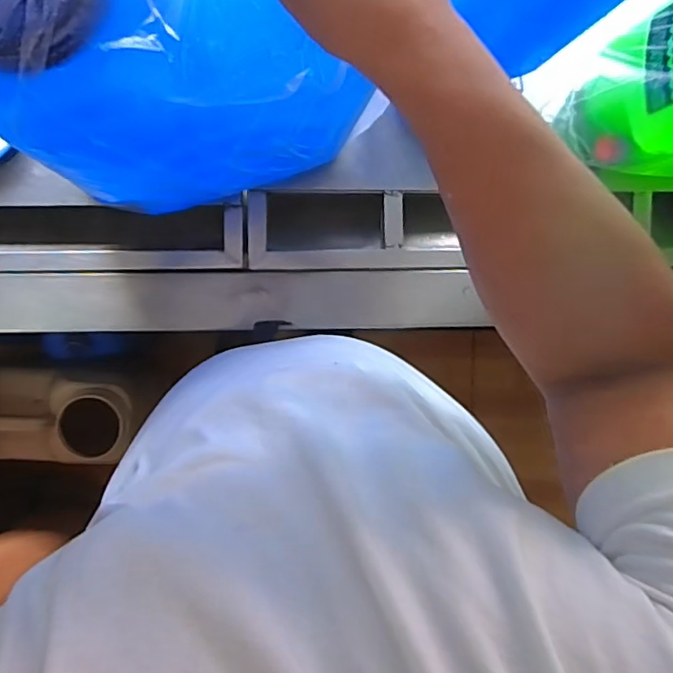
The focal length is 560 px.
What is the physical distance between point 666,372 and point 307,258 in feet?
1.77

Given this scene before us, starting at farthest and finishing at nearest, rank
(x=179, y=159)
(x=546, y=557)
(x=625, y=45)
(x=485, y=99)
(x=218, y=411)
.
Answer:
(x=625, y=45), (x=179, y=159), (x=218, y=411), (x=485, y=99), (x=546, y=557)

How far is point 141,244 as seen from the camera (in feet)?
2.51

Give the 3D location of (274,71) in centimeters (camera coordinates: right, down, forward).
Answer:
(-4.3, -17.6, 37.3)

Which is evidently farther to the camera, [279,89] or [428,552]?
[279,89]

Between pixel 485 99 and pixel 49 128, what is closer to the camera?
pixel 485 99

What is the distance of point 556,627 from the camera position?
0.20 m

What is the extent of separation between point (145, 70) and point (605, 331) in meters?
0.30

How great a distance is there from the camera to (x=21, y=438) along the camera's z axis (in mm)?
954

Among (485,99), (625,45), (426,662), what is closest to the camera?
(426,662)

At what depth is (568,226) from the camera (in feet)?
0.93

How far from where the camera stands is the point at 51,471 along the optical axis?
101.4 cm

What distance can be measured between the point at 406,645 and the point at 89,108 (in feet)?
1.13

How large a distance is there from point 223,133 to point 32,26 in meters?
0.16

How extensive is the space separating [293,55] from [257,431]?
0.809ft

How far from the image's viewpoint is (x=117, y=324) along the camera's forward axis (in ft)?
2.54

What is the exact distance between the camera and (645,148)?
0.69 metres

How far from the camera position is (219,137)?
1.452 ft

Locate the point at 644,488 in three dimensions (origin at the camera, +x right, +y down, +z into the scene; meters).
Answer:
(0.131, 0.065, 0.256)

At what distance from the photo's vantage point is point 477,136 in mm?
285

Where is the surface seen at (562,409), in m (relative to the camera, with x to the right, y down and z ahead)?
(0.127, 0.041, 0.334)

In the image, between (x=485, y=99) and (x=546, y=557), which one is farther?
(x=485, y=99)

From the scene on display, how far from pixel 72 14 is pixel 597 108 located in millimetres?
633
